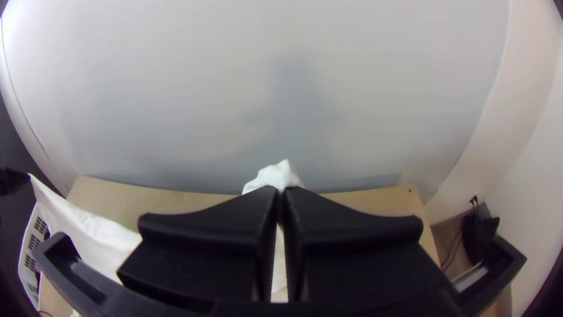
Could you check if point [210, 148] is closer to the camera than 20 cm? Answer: nope
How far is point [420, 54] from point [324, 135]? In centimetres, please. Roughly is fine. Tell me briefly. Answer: I'd say 26 cm.
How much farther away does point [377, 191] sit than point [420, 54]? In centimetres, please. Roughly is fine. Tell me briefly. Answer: Point [377, 191] sits 15 cm further back.
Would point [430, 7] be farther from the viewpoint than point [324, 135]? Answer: nope
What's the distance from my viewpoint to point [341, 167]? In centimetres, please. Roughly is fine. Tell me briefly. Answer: About 47 cm from the camera.
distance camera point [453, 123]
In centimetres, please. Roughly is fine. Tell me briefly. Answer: About 39 cm from the camera.
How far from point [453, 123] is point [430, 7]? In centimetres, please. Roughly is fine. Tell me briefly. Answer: 33 cm
